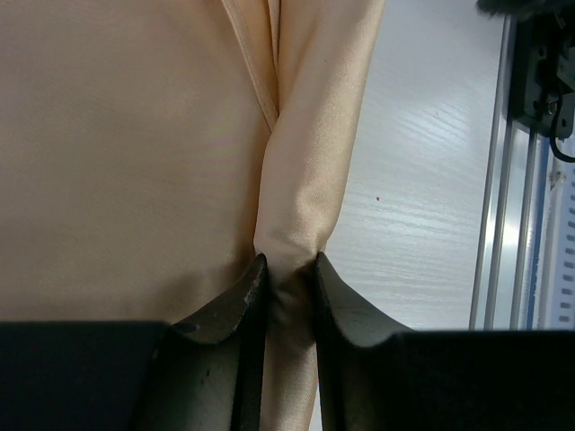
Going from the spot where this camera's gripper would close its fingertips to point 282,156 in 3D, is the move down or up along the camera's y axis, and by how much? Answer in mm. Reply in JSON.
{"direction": "up", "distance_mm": 42}

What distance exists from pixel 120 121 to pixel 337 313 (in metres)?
0.10

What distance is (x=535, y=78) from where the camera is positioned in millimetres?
251

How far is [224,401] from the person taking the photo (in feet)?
0.20

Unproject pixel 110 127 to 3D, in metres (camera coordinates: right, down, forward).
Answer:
(-0.067, -0.033, 0.128)

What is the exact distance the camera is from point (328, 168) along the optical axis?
0.448 feet

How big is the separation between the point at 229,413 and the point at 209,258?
0.08m

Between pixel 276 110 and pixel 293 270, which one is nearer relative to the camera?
pixel 293 270

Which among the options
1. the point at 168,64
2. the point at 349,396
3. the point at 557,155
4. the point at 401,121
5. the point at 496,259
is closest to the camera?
the point at 349,396

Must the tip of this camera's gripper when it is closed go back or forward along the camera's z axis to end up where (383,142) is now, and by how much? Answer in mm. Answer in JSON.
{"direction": "forward", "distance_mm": 44}

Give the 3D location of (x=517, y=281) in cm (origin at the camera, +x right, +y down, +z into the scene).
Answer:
(16.2, 4.7, 25.2)

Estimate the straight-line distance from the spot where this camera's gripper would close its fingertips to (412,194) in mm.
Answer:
95

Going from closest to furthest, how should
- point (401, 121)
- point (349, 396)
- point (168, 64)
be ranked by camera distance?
point (349, 396)
point (168, 64)
point (401, 121)

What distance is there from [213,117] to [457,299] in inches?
7.22

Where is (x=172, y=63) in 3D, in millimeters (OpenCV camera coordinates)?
(-48, -61, 139)

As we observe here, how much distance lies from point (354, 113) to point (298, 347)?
3.75 inches

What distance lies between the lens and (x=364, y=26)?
0.14 m

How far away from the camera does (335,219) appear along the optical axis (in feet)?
0.48

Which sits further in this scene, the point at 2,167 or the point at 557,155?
the point at 557,155

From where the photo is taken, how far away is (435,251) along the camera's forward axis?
212mm

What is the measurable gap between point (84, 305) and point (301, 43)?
0.430 feet

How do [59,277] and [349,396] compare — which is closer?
[349,396]

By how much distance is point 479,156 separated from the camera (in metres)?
0.23

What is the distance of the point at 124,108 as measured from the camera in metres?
0.13

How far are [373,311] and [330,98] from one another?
0.273 feet

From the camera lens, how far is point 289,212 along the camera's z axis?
0.429 ft

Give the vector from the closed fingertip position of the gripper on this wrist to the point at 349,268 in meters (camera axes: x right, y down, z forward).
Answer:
(0.031, 0.008, 0.032)
